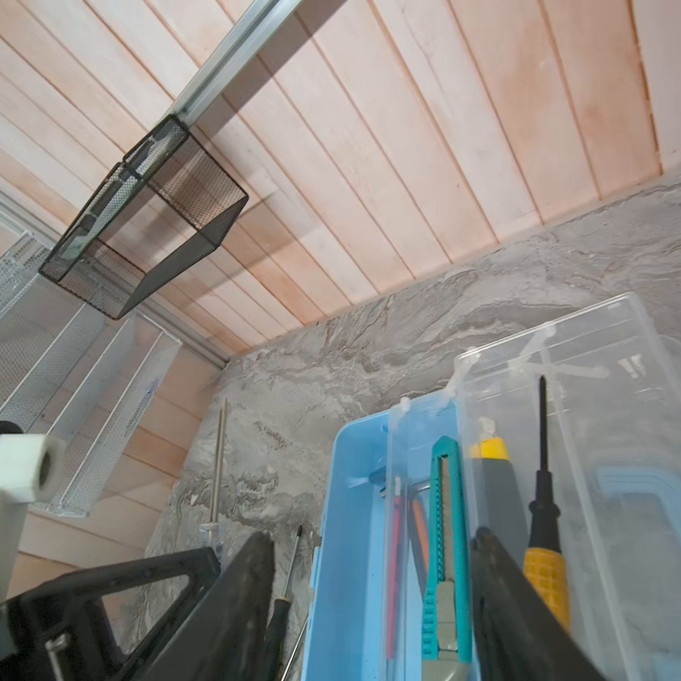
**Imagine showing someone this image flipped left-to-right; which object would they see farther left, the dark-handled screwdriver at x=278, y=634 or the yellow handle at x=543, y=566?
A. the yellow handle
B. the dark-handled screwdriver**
A

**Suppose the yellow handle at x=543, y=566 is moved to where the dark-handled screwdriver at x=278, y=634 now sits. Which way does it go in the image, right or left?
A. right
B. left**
B

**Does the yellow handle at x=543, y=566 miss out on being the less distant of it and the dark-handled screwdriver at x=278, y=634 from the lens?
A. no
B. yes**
A

